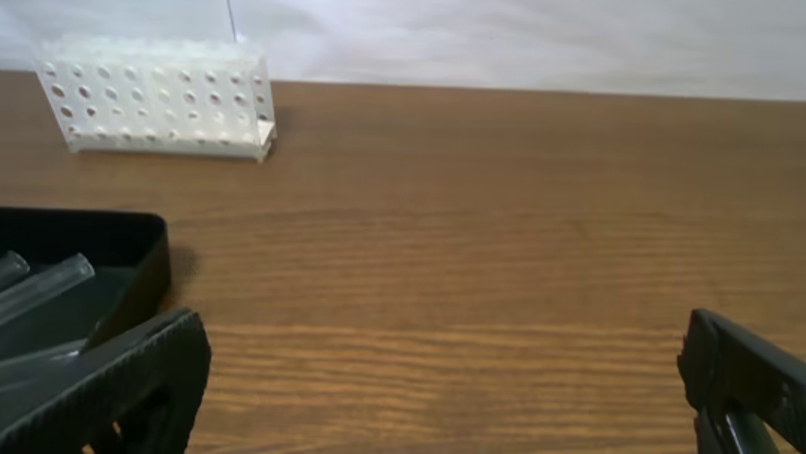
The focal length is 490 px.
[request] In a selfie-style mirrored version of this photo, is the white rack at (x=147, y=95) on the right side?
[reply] yes
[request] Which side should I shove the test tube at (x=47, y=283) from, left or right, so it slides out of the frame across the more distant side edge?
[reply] left
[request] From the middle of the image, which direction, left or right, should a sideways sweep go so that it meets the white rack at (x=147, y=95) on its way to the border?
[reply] left
